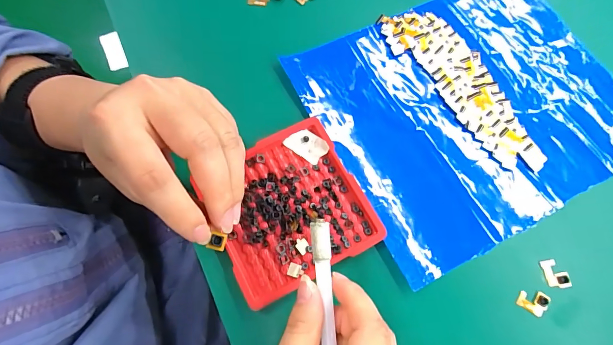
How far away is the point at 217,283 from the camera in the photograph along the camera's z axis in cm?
22.7

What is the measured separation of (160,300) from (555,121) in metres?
0.34

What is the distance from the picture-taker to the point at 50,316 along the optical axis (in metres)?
0.19

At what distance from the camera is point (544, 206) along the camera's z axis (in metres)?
0.25

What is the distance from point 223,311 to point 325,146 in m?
0.13

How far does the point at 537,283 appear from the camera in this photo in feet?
0.76

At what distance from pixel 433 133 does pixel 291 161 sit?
0.362ft

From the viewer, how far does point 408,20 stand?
0.30 m

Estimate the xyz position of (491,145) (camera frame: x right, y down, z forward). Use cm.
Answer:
(13.6, -2.0, 25.9)

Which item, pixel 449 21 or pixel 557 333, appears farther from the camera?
pixel 449 21

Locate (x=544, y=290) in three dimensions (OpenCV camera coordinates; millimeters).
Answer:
(155, 77, 230)

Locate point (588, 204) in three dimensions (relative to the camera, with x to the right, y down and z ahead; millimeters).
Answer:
(197, 22, 246)

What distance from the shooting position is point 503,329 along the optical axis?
0.22 meters

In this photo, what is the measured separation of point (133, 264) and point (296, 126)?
15.9 cm

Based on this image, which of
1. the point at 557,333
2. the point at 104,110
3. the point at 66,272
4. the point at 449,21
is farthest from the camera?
the point at 449,21

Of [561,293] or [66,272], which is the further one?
[561,293]

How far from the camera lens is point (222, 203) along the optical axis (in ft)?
0.56

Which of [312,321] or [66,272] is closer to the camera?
[312,321]

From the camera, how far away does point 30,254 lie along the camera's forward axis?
0.633 feet

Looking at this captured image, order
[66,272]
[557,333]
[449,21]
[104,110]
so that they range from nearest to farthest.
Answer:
[104,110] → [66,272] → [557,333] → [449,21]

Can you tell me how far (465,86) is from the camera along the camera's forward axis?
0.901ft

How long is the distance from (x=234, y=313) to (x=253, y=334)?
18 millimetres
